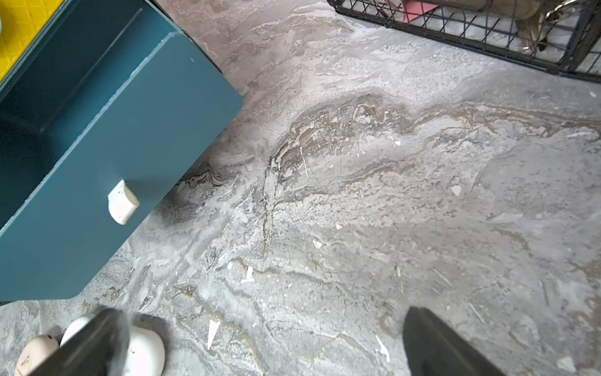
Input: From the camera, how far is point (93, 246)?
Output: 19.4 centimetres
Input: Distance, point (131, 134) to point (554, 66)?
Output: 25.2 centimetres
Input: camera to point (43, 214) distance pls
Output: 15.7 centimetres
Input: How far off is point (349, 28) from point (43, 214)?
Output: 27.0 centimetres
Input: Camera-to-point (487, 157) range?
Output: 19.9 centimetres
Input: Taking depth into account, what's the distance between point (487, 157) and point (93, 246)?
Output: 26.0 centimetres
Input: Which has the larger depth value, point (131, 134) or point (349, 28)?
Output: point (349, 28)
